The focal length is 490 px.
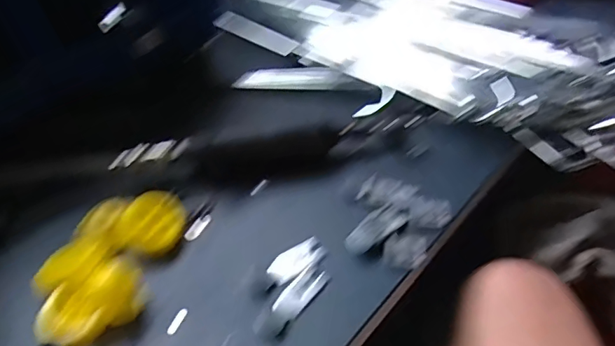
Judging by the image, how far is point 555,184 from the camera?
606 mm

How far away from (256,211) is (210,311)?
4.16 inches

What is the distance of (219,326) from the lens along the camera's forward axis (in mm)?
351

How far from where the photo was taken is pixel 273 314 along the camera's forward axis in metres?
0.356

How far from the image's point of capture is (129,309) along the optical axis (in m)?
0.352

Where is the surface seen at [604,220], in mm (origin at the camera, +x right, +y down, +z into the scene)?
(332, 54, 555)

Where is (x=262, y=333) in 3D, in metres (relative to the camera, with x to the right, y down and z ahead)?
(-0.032, 0.113, 0.346)

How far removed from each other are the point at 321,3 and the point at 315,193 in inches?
12.78

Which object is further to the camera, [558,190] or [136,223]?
[558,190]

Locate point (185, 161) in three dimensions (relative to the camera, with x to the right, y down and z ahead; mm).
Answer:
(-115, -11, 463)

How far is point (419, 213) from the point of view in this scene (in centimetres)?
43.2

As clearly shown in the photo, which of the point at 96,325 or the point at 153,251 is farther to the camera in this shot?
the point at 153,251

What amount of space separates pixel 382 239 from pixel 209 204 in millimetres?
155

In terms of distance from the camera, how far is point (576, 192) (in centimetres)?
59.9

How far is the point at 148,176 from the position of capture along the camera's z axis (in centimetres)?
45.1

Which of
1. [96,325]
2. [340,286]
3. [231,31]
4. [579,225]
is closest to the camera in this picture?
[96,325]

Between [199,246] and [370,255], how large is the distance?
142mm

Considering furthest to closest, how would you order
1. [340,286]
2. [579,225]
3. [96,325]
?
[579,225] → [340,286] → [96,325]

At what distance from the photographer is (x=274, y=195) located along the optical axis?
45.6 cm

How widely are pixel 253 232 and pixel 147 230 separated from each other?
0.086 metres

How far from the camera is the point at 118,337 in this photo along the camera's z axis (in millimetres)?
342

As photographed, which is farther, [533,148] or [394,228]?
[533,148]
